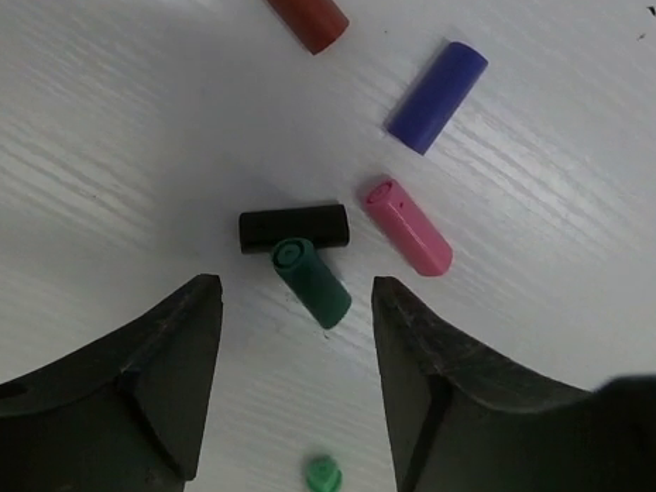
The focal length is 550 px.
### how far forward must the claw go to be level with the pink cap
Tell me briefly.
About 2.1 centimeters along the axis.

### What lateral correction lines the TCP up with the pink cap? Tell me briefly.
Something like 2.6 centimeters to the right.

